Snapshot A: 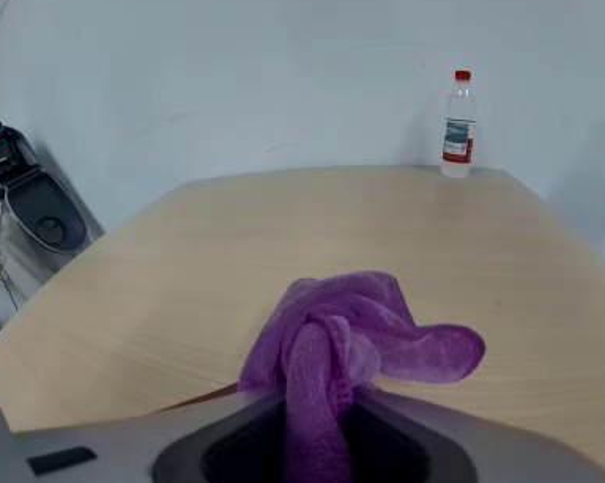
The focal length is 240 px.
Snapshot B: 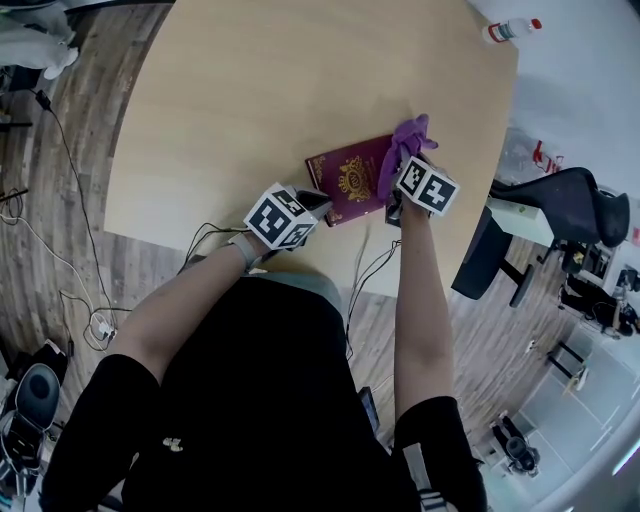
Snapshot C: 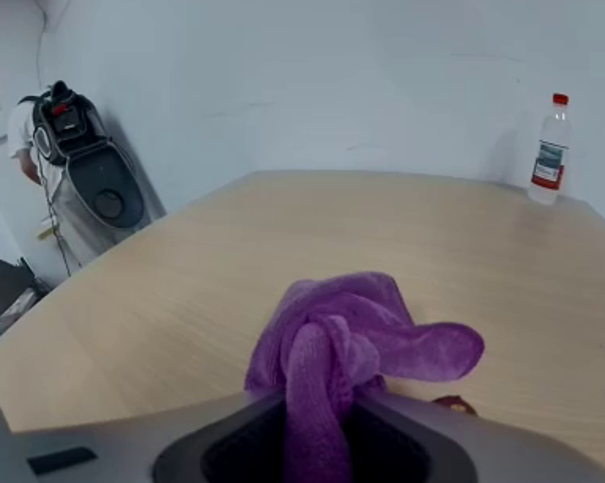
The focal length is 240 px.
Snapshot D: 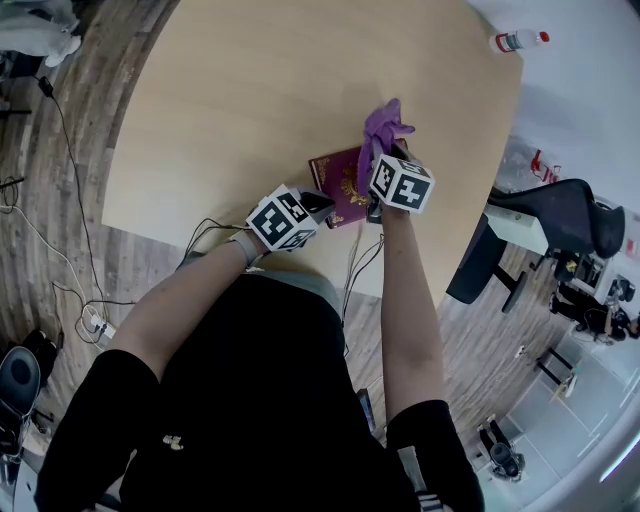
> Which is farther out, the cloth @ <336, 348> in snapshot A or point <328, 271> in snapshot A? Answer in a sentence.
The more distant is point <328, 271> in snapshot A.
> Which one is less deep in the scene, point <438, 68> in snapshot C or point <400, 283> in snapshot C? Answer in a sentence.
The nearer one is point <400, 283> in snapshot C.
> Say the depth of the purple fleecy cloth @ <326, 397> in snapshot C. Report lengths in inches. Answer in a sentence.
I'd say 3.1 inches.
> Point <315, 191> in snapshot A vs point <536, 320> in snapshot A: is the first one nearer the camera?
No.
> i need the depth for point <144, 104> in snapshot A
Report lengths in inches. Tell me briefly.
Somewhere near 27.9 inches.
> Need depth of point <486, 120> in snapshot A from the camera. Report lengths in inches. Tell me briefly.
Somewhere near 19.4 inches.
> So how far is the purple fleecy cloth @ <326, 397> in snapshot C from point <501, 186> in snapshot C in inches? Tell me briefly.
Roughly 26.2 inches in a straight line.
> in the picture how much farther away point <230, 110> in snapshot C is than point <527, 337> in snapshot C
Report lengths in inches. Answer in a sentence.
My estimate is 25.0 inches.
